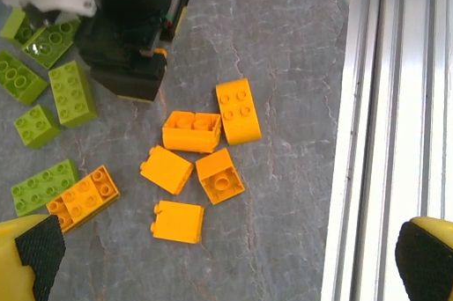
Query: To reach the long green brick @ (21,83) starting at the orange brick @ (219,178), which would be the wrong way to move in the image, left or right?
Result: right
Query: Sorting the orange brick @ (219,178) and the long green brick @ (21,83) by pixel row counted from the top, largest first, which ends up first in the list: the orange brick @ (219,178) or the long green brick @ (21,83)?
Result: the orange brick
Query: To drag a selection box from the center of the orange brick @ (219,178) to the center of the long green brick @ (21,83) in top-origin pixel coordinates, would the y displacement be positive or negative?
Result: negative
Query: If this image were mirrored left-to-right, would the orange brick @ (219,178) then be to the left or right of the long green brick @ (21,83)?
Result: left
